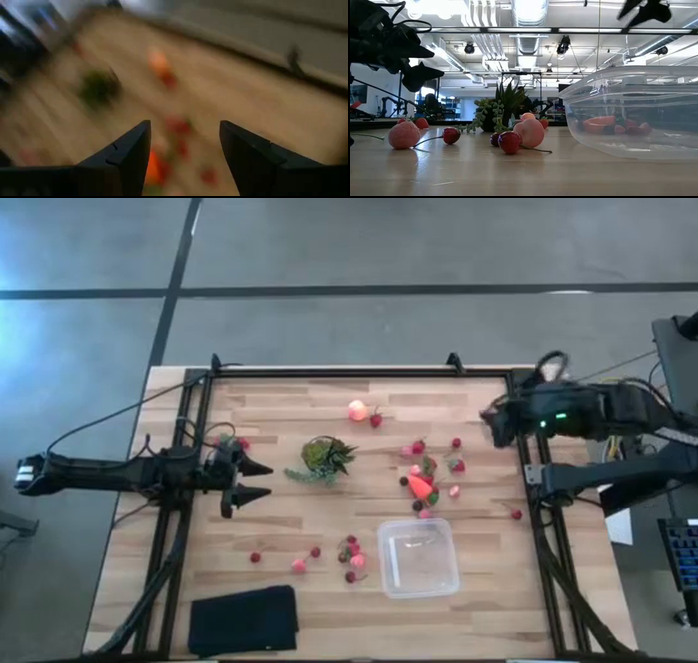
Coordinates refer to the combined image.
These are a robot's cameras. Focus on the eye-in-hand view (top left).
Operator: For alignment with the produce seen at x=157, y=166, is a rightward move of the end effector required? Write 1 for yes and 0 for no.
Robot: 0
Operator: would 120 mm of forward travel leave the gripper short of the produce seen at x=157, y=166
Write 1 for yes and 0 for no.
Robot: 1
